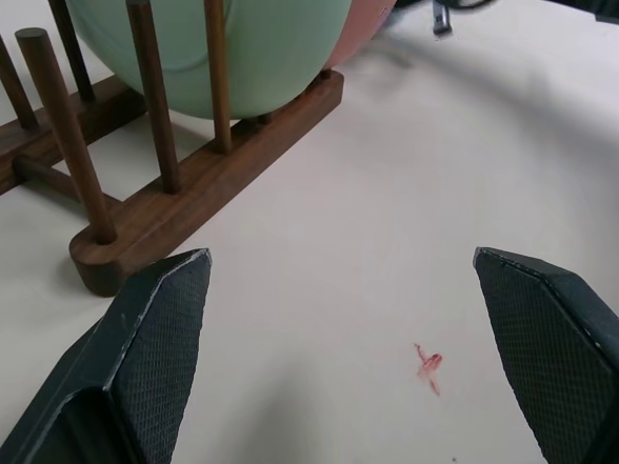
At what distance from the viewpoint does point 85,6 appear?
0.665 ft

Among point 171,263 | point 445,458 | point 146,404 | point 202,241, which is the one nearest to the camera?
point 146,404

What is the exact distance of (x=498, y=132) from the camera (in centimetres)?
28.0

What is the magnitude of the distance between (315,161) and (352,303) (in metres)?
0.100

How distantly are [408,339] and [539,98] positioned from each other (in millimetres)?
263

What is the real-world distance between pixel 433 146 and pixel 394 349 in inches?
5.91

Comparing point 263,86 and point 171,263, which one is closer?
point 171,263

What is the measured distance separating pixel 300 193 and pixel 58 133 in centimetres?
11.8

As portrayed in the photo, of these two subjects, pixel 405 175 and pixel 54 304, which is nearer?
pixel 54 304

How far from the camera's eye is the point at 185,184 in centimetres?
18.6

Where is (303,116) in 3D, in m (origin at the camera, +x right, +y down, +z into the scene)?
(-0.003, -0.070, 0.250)

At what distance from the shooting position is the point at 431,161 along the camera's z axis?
248 mm

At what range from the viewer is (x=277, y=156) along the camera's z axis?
0.236 metres

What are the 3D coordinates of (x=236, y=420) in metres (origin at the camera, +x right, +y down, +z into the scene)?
(-0.023, 0.060, 0.132)

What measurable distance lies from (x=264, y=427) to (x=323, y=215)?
0.106 metres

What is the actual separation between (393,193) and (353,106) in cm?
9.5

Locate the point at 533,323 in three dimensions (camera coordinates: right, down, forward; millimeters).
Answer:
(42, 17, 78)

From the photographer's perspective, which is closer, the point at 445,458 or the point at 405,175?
the point at 445,458

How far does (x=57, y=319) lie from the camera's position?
154mm

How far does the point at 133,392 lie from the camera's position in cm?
6.1

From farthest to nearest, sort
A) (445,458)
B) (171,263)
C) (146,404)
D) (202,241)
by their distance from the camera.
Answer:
(202,241), (445,458), (171,263), (146,404)

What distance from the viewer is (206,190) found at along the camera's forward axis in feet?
0.619

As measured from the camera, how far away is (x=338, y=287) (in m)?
0.175
